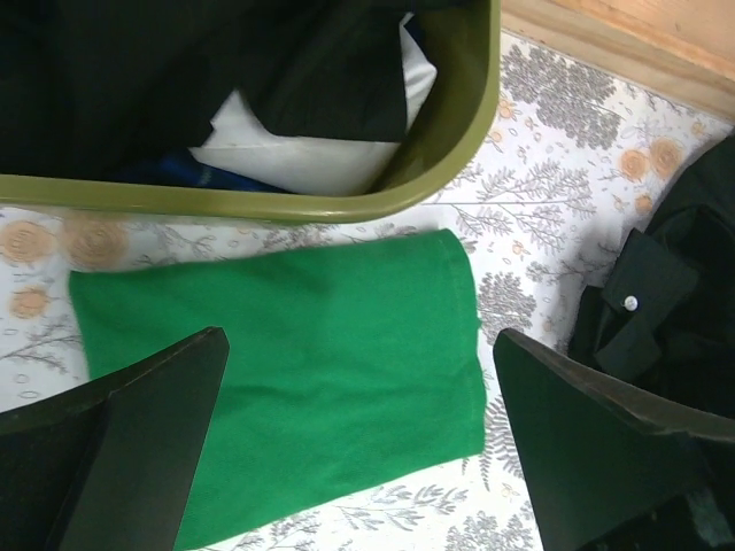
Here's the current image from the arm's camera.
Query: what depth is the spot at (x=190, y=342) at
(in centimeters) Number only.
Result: 12.5
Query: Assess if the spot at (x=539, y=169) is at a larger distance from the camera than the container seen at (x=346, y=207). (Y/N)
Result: Y
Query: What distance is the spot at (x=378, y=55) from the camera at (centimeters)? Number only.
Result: 20.6
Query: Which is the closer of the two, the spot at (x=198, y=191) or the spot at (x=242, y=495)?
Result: spot at (x=198, y=191)
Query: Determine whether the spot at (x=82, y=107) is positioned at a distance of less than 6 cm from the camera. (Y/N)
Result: N
